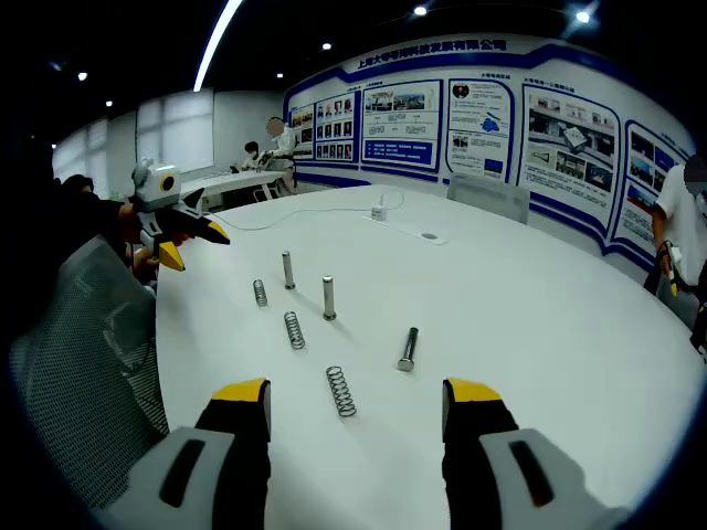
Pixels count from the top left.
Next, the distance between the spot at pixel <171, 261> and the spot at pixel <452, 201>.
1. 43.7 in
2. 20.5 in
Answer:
1
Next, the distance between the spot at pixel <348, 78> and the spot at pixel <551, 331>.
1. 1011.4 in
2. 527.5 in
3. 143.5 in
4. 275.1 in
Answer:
3
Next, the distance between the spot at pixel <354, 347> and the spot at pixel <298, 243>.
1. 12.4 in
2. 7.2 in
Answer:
1
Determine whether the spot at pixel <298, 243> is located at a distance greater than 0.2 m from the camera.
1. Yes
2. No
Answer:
1
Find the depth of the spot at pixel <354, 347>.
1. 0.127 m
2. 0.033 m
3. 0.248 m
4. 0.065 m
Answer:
3
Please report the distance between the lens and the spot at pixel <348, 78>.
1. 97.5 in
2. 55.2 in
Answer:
1
